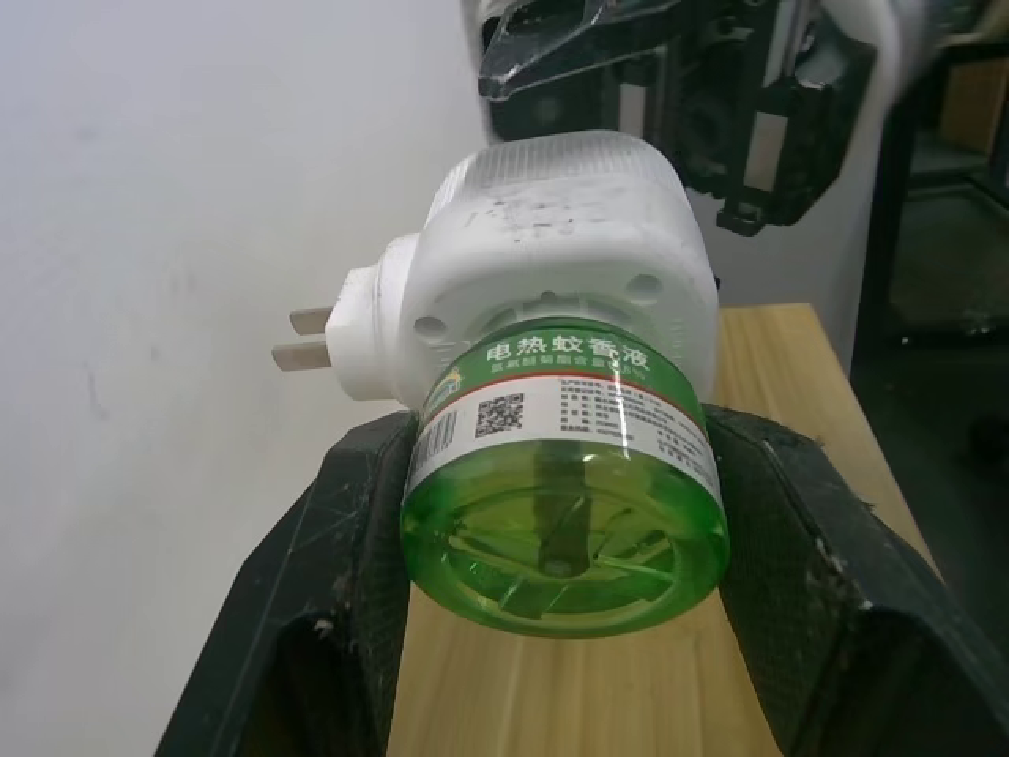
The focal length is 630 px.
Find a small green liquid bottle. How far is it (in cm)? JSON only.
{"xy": [565, 519], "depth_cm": 7.2}
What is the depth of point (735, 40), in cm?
13.0
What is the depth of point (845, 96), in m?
0.135
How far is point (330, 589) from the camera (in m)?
0.059
